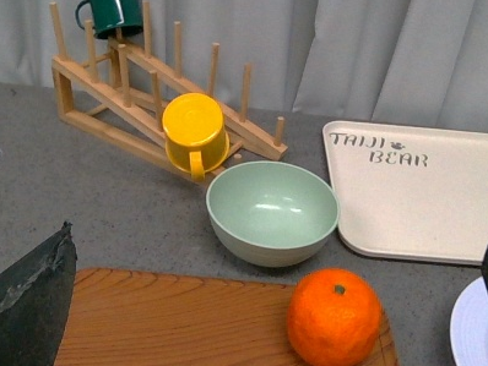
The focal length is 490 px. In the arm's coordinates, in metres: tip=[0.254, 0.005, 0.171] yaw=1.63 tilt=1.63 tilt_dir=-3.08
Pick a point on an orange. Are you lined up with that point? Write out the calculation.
Orange: pixel (334, 318)
Where the gripper would land if lowered vertically: below the picture
Gap right in the picture ≈ 0.073 m
Gap up in the picture ≈ 0.186 m
Picture right, in the arm's axes = (cos(yaw), sin(yaw)) = (cos(1.63), sin(1.63)) = (-0.059, 0.998)
Picture up, in the arm's axes = (-sin(yaw), cos(yaw)) = (-0.998, -0.059)
Move = gap right × picture right + gap up × picture up = 0.073 × (-0.059, 0.998) + 0.186 × (-0.998, -0.059) = (-0.190, 0.062) m
New position = tip + move = (0.254, 0.005) + (-0.190, 0.062) = (0.064, 0.067) m
Length of the move = √((-0.190)² + 0.062²) = 0.200 m
Lined up (within 0.02 m)? 0.200 ≥ 0.02, so no
